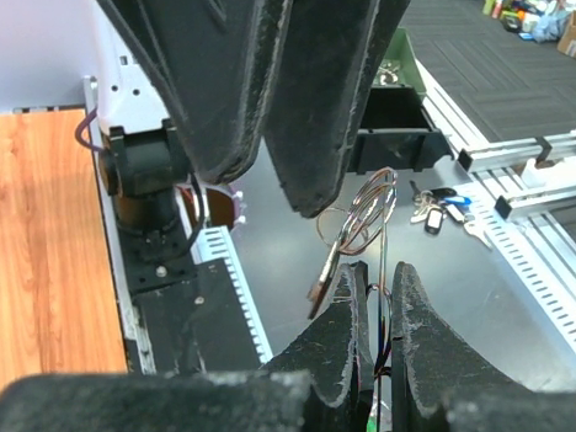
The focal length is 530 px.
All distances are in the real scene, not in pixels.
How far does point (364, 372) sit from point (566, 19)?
3769 mm

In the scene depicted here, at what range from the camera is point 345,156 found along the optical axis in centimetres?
14.8

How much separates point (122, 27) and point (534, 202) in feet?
2.341

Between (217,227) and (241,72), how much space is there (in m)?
0.552

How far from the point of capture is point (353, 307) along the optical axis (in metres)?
0.110

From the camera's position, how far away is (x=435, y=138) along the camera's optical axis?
73.3cm

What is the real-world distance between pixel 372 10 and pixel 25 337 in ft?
1.685

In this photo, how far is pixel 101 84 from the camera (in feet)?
1.721

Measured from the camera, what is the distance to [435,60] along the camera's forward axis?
274.7cm

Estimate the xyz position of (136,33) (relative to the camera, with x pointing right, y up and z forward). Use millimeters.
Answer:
(-37, 45, 140)

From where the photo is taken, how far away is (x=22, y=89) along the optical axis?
83.4cm

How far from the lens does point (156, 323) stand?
1.870 feet

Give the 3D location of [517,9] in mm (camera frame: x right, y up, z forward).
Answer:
(1504, 1369, 3279)

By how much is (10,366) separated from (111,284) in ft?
0.375

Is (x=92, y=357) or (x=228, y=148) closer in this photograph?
(x=228, y=148)

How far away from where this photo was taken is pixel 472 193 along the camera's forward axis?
75.7 cm

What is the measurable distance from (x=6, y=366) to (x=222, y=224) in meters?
0.254

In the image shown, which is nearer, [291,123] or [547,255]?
[291,123]

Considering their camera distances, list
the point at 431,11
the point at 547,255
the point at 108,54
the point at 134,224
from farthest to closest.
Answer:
the point at 431,11 > the point at 547,255 > the point at 134,224 > the point at 108,54

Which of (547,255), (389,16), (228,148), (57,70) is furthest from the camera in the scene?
(57,70)

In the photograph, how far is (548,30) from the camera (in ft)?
10.311

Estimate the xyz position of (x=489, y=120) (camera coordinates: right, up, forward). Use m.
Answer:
(0.955, 0.458, 2.407)

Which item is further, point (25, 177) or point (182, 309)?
point (25, 177)
